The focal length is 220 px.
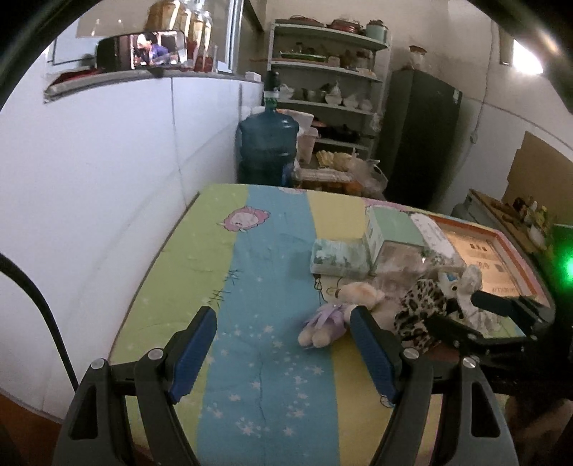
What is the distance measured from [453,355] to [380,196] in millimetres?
1068

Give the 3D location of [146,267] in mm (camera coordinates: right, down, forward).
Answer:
(-208, 25, 285)

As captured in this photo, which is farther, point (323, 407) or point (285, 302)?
point (285, 302)

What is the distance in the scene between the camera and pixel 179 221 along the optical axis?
1.303 ft

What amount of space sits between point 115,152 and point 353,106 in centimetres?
194.1

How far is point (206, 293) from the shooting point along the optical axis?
25.9 centimetres

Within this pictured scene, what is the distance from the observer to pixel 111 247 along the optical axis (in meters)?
0.202

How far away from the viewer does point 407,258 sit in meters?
0.230

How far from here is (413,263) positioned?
223mm

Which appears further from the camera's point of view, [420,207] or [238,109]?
[420,207]

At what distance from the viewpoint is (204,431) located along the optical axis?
0.140 meters

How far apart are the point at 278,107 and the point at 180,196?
1.798 metres

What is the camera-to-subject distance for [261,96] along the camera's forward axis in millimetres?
1434

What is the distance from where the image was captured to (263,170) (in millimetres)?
940

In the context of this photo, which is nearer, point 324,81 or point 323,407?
point 323,407

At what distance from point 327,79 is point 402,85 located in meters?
0.711

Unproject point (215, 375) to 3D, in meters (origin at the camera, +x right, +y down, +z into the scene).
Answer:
(-0.068, 0.123, 0.185)

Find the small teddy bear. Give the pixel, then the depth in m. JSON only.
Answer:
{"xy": [335, 315], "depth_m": 0.192}
